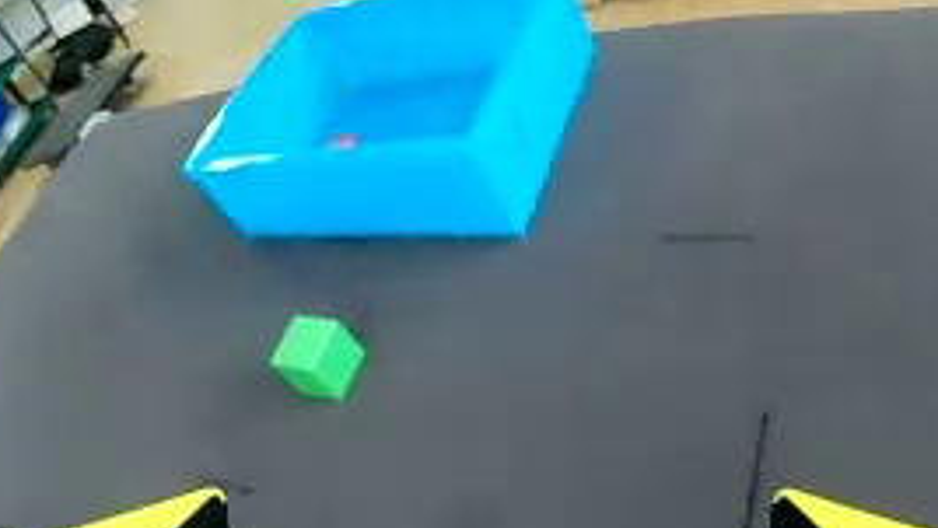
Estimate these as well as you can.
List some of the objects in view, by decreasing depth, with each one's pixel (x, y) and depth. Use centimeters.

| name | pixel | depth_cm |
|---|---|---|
| black bag | [75, 61] | 320.1 |
| green cube | [320, 358] | 35.1 |

